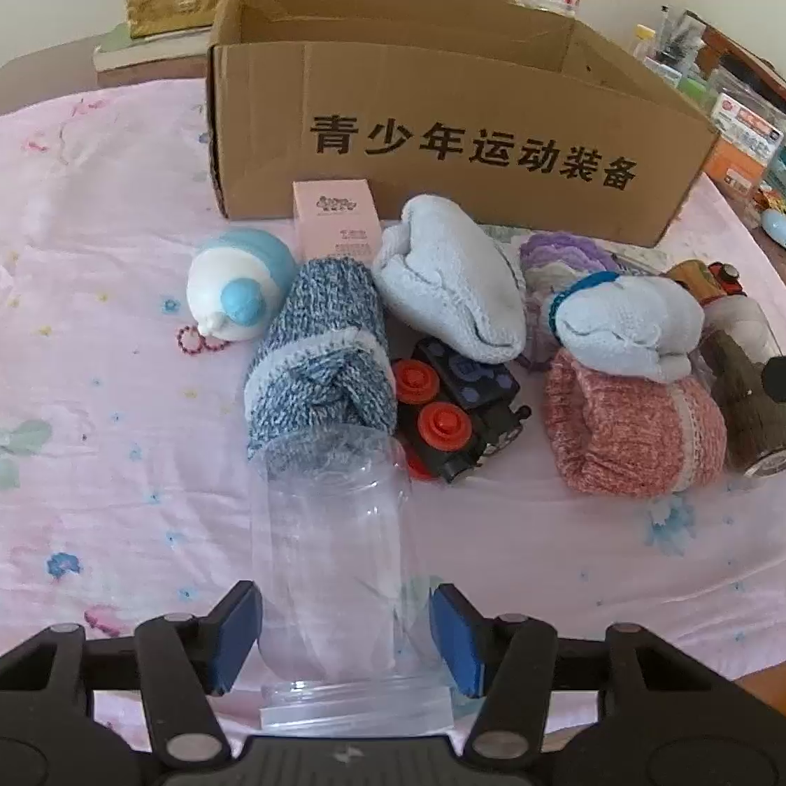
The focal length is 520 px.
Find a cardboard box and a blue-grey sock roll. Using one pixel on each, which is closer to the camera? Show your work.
Cardboard box: at (502, 108), depth ≈ 20.5 cm
Blue-grey sock roll: at (319, 367), depth ≈ 15.6 cm
Compare the depths: 15.6 < 20.5
Closer to the camera: blue-grey sock roll
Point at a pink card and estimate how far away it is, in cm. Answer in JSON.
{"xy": [336, 212], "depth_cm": 22.5}
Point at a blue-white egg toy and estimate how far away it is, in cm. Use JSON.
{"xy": [242, 273], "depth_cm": 18.8}
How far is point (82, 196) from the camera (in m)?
0.267
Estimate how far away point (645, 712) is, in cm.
6.1
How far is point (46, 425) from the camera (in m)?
0.195
